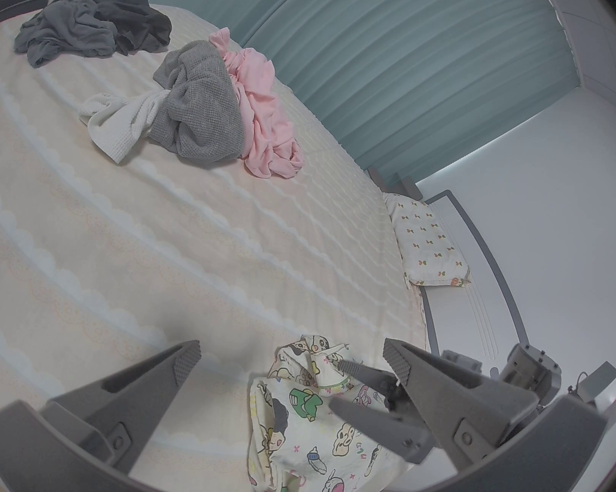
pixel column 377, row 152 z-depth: 57.2 inches
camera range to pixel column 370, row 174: 61.5 inches
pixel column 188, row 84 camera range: 6.8 inches
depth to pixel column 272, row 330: 9.0 inches
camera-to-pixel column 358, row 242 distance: 22.3 inches
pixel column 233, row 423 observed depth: 5.6 inches
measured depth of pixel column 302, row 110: 33.2 inches
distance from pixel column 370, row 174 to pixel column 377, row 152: 7.5 inches
